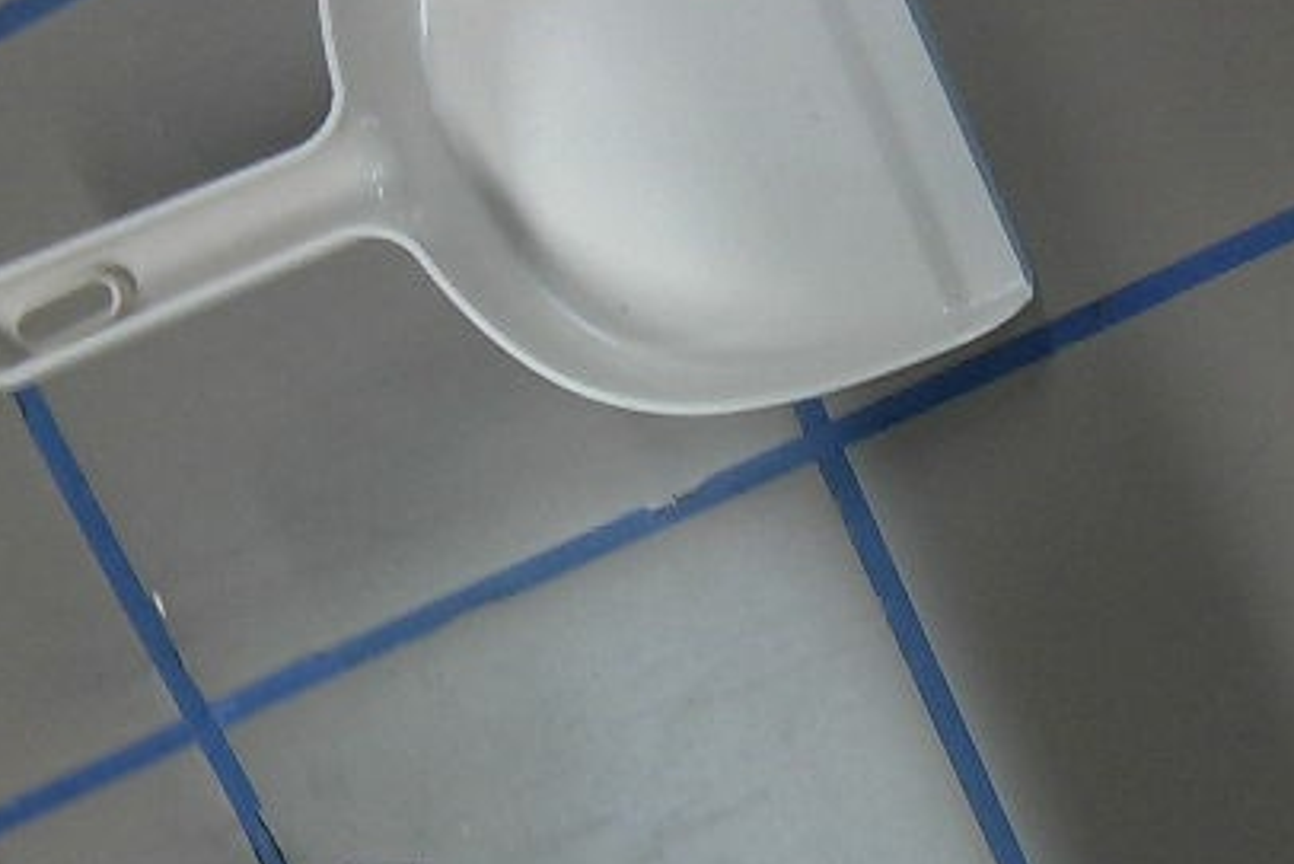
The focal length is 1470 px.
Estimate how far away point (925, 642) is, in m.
0.489
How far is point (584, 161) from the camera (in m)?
0.471
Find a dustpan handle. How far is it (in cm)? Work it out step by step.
Location: (84, 298)
Edges: (140, 213), (182, 313)
Size in the image = sqrt((182 - 140)**2 + (313 - 213)**2) = 108 px
Real size ~ 3.4 cm
Depth = focal length * real size / size in the image = 1470 * 3.4 / 108 = 46.3 cm
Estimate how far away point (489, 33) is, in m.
0.473
